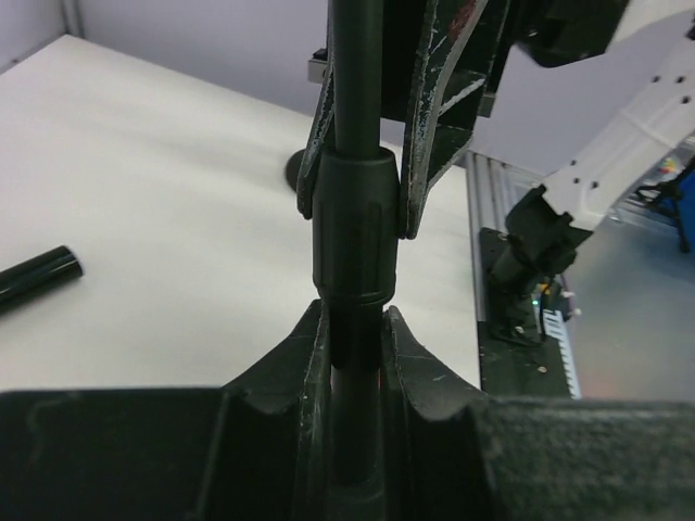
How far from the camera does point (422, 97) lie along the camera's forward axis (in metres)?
0.111

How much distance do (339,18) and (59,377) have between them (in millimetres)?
399

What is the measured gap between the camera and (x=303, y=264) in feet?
1.700

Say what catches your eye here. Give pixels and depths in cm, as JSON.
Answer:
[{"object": "collar", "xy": [353, 232], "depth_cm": 10.7}]

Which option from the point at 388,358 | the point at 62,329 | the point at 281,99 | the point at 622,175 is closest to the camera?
the point at 388,358

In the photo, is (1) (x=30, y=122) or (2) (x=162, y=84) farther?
(2) (x=162, y=84)

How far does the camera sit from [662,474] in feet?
0.099

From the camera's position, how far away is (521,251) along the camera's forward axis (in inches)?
20.32

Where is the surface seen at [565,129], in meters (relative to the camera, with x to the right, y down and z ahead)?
(0.377, -0.234, 0.748)

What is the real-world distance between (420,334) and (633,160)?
0.936ft

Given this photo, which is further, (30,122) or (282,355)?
(30,122)

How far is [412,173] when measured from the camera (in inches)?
4.36

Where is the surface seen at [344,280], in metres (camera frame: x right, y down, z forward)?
(-0.002, 0.005, 0.113)

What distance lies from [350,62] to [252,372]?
0.231 ft

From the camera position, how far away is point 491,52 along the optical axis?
0.147 metres

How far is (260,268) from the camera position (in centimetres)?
49.6

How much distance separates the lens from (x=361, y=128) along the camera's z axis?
0.100 meters

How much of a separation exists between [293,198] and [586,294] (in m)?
0.454
